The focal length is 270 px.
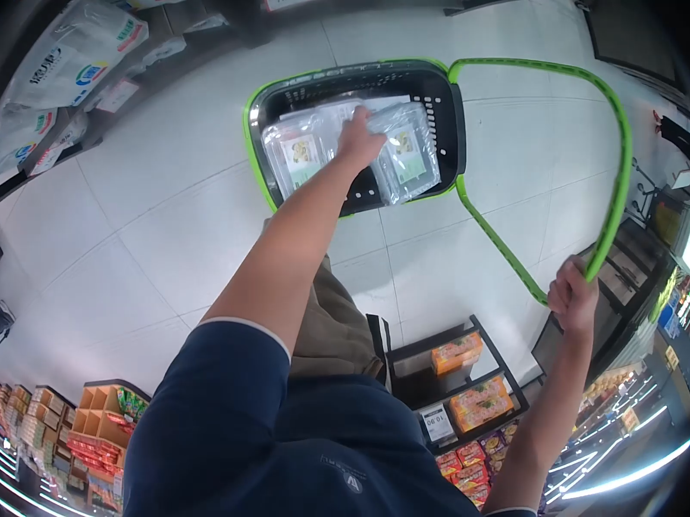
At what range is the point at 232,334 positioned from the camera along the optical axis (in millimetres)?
182

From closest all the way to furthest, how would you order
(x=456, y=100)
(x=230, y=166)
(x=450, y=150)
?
(x=456, y=100) → (x=450, y=150) → (x=230, y=166)

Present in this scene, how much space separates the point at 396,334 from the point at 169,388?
169.4cm

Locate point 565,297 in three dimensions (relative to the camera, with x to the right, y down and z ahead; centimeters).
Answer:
(31.3, 5.2, 27.1)

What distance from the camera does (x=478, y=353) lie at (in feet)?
5.547

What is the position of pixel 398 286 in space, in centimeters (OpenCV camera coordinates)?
(30.4, 16.0, 148.8)

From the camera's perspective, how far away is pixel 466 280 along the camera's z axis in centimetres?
168.6

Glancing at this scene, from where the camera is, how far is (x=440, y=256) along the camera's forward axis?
4.830 feet

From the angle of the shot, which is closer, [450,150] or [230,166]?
[450,150]

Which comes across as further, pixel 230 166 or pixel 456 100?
pixel 230 166

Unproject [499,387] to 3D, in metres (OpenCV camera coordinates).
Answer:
(1.022, 0.828, 1.356)

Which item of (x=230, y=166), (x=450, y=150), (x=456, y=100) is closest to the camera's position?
(x=456, y=100)

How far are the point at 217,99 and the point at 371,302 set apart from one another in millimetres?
1251

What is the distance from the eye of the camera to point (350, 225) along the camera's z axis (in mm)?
1187

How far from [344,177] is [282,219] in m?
0.127

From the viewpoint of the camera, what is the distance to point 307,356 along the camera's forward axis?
1.395 feet

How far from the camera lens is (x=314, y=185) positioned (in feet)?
1.071

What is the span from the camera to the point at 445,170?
0.675 m

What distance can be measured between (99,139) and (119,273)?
787 millimetres

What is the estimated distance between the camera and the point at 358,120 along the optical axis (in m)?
0.424

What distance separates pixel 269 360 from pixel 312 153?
0.453 meters

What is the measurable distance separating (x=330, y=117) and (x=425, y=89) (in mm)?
323
